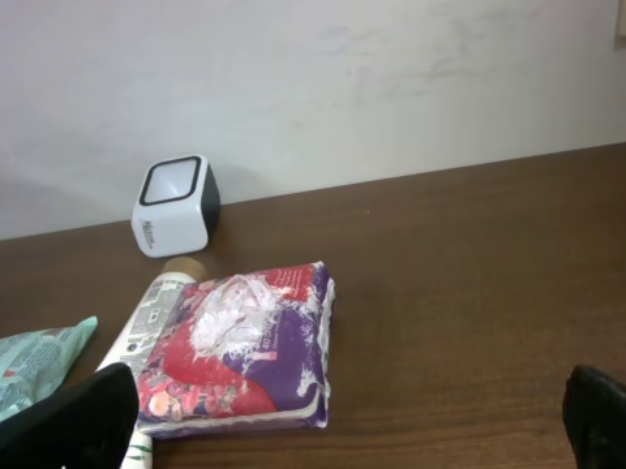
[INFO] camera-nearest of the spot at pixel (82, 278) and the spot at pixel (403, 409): the spot at pixel (403, 409)
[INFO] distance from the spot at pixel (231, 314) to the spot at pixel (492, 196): 356 mm
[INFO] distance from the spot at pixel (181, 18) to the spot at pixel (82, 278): 347 mm
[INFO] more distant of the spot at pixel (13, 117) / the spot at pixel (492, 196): the spot at pixel (13, 117)
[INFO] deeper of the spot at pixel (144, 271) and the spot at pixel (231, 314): the spot at pixel (144, 271)
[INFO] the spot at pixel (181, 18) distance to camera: 537 mm
